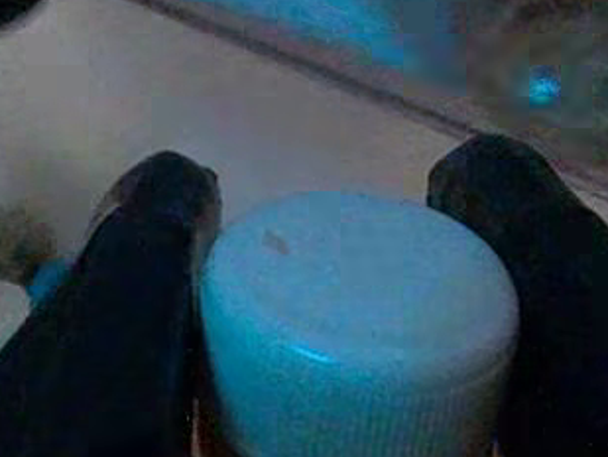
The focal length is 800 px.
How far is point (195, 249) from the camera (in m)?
0.075
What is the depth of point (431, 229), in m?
0.074
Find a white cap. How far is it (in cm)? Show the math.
Pixel: (363, 316)
Edge pixels: (209, 364), (506, 364)
Size in pixels = 506 - 209 = 297 px
True size ~ 2.4 cm
Depth = focal length * true size / size in pixels = 800 * 2.4 / 297 = 6.5 cm
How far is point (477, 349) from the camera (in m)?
0.061
